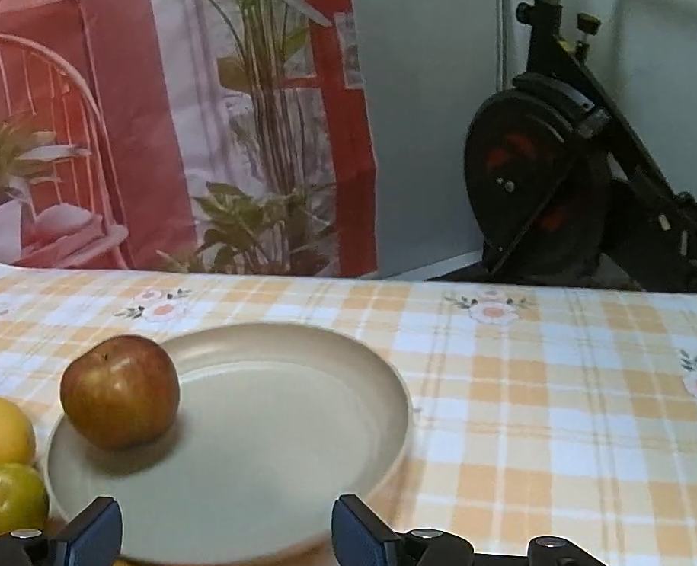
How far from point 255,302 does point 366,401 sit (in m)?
0.18

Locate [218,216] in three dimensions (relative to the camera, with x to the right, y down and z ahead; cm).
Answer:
(-21.0, -11.1, 91.6)

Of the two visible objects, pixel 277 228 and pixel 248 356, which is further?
pixel 277 228

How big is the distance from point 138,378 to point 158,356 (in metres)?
0.02

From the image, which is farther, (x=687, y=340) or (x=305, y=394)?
(x=687, y=340)

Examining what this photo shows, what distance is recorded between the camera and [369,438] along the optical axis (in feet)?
0.97

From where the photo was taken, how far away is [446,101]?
4.988 ft

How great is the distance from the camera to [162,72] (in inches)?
30.77

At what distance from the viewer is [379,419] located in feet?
1.00

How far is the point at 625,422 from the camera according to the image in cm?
30.2

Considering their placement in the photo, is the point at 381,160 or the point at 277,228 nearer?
the point at 277,228

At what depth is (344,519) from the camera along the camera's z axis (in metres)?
0.12

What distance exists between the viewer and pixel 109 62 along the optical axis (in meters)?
0.72

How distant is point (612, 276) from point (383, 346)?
1.13 m

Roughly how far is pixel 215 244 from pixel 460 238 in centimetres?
94.8

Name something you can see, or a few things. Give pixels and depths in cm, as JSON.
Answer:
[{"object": "exercise bike", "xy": [633, 184], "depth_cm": 89.0}, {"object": "beige plate", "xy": [290, 436], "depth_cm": 30.4}, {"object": "checked tablecloth", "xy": [595, 451], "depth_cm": 28.2}, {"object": "red apple", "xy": [120, 390], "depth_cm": 27.1}, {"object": "green citrus", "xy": [4, 498], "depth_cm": 21.5}]

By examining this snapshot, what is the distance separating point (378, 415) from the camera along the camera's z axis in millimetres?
306

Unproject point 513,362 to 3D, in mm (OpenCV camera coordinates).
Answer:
(110, 49, 363)
